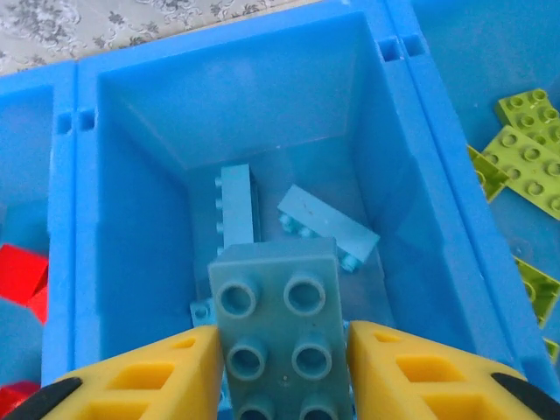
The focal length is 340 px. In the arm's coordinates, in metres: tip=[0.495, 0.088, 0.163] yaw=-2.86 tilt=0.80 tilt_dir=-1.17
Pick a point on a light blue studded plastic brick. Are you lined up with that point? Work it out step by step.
Light blue studded plastic brick: pixel (275, 290)
Where the gripper would land if it went straight down: (285, 339)
Error right in the image ~ 0.000 m
Error up in the image ~ 0.010 m
Image right, in the arm's axes = (cos(yaw), sin(yaw)) = (cos(-2.86), sin(-2.86)) = (-0.961, -0.278)
Image up, in the arm's axes = (-sin(yaw), cos(yaw)) = (0.278, -0.961)
Move = error right * image right + error up * image up = 0.000 * (-0.961, -0.278) + 0.010 * (0.278, -0.961) = (0.003, -0.010) m
Target = tip + move = (0.495, 0.088) + (0.003, -0.010) = (0.498, 0.078) m
Distance to move = sqrt(0.003**2 + (-0.010)**2) = 0.010 m
Lined up (within 0.02 m)? 0.010 < 0.02, so yes
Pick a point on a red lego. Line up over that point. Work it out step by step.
Red lego: pixel (24, 270)
Where the gripper would land if it went straight down: (285, 339)
Error right in the image ~ -0.185 m
Error up in the image ~ 0.042 m
Image right, in the arm's axes = (cos(yaw), sin(yaw)) = (cos(-2.86), sin(-2.86)) = (-0.961, -0.278)
Image up, in the arm's axes = (-sin(yaw), cos(yaw)) = (0.278, -0.961)
Move = error right * image right + error up * image up = -0.185 * (-0.961, -0.278) + 0.042 * (0.278, -0.961) = (0.189, 0.011) m
Target = tip + move = (0.495, 0.088) + (0.189, 0.011) = (0.684, 0.099) m
Distance to move = sqrt(0.189**2 + 0.011**2) = 0.189 m
Already lined up (within 0.02 m)? 0.189 >= 0.02, so no
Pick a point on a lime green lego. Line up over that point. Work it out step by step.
Lime green lego: pixel (531, 166)
Where the gripper would land if it went straight down: (285, 339)
Error right in the image ~ 0.149 m
Error up in the image ~ 0.101 m
Image right, in the arm's axes = (cos(yaw), sin(yaw)) = (cos(-2.86), sin(-2.86)) = (-0.961, -0.278)
Image up, in the arm's axes = (-sin(yaw), cos(yaw)) = (0.278, -0.961)
Move = error right * image right + error up * image up = 0.149 * (-0.961, -0.278) + 0.101 * (0.278, -0.961) = (-0.115, -0.138) m
Target = tip + move = (0.495, 0.088) + (-0.115, -0.138) = (0.380, -0.050) m
Distance to move = sqrt((-0.115)**2 + (-0.138)**2) = 0.180 m
Already lined up (within 0.02 m)? 0.180 >= 0.02, so no
